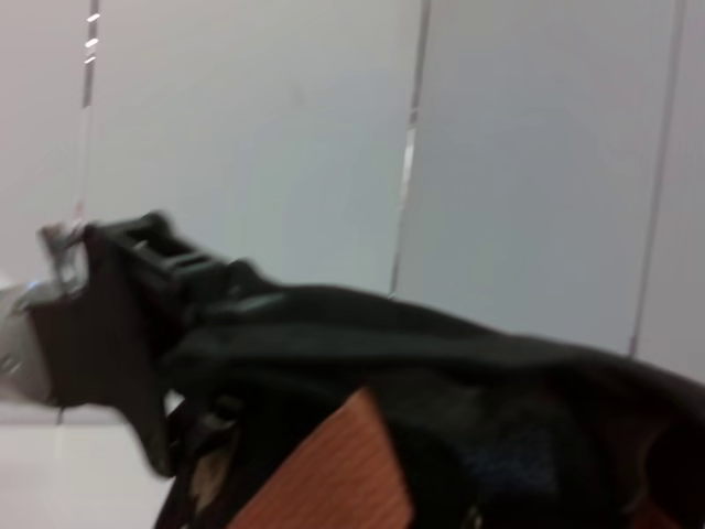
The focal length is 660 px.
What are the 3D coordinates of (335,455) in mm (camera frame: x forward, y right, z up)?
(131, -5, -37)

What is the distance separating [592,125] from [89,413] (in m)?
0.634

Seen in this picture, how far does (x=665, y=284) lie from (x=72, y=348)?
45.9 centimetres

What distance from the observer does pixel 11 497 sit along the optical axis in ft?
1.843

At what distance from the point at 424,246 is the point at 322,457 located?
2.396 ft

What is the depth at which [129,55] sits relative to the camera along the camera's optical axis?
0.741m

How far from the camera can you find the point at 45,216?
72.9 centimetres

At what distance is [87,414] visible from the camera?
787 mm

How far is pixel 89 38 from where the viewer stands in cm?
72.3

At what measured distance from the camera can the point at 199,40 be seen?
2.524 feet

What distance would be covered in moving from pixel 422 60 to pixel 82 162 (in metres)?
0.443

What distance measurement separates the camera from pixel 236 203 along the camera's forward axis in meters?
0.810

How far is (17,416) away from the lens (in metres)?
0.745

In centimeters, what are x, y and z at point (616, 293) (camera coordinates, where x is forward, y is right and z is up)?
(58.4, 22.3, -2.4)

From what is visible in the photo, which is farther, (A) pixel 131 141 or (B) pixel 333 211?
(B) pixel 333 211

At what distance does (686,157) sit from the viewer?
53.4 centimetres

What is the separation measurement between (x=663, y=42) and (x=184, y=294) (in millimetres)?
517

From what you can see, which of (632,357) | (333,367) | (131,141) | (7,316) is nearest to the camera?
(333,367)

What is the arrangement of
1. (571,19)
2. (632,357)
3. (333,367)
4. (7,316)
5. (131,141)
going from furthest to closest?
(131,141), (571,19), (632,357), (7,316), (333,367)

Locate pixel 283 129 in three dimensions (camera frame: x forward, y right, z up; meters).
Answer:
(0.823, -0.094, 0.169)

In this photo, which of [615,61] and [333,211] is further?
[333,211]

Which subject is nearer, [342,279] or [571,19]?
[571,19]

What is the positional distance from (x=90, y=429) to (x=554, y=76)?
620 millimetres
